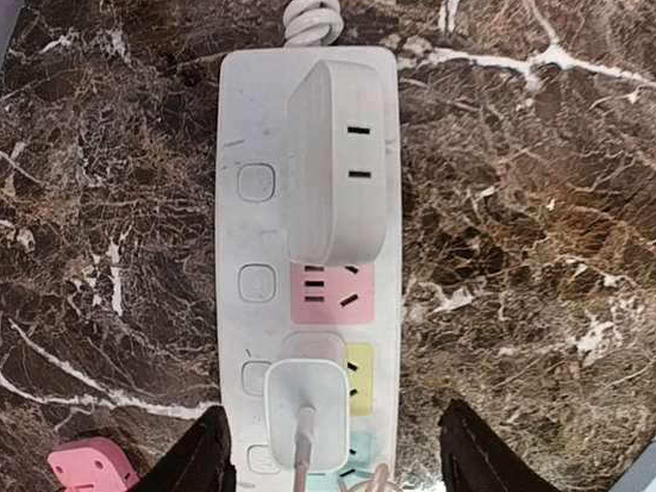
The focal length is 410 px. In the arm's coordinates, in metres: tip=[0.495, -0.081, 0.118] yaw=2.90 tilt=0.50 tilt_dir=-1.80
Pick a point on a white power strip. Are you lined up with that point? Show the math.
White power strip: at (268, 294)
Spot straight below the gripper: (337, 386)
Gap right in the image ≈ -0.028 m
Gap up in the image ≈ 0.025 m
Image right, in the arm's axes = (cos(yaw), sin(yaw)) = (cos(2.90), sin(2.90)) = (-0.971, 0.239)
Image up, in the arm's axes = (-sin(yaw), cos(yaw)) = (-0.239, -0.971)
Move = gap right × image right + gap up × image up = -0.028 × (-0.971, 0.239) + 0.025 × (-0.239, -0.971) = (0.021, -0.031) m
Target = tip + move = (0.495, -0.081) + (0.021, -0.031) = (0.516, -0.112) m
Length of the move = √(0.021² + (-0.031)²) = 0.037 m
Lined up (within 0.02 m)? 0.037 ≥ 0.02, so no
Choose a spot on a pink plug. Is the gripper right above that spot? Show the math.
Pink plug: at (93, 465)
Spot straight below the gripper: (337, 386)
Gap right in the image ≈ -0.141 m
Gap up in the image ≈ -0.084 m
Image right, in the arm's axes = (cos(yaw), sin(yaw)) = (cos(2.90), sin(2.90)) = (-0.971, 0.239)
Image up, in the arm's axes = (-sin(yaw), cos(yaw)) = (-0.239, -0.971)
Move = gap right × image right + gap up × image up = -0.141 × (-0.971, 0.239) + (-0.084) × (-0.239, -0.971) = (0.157, 0.048) m
Target = tip + move = (0.495, -0.081) + (0.157, 0.048) = (0.652, -0.033) m
Length of the move = √(0.157² + 0.048²) = 0.164 m
Lined up (within 0.02 m)? 0.164 ≥ 0.02, so no
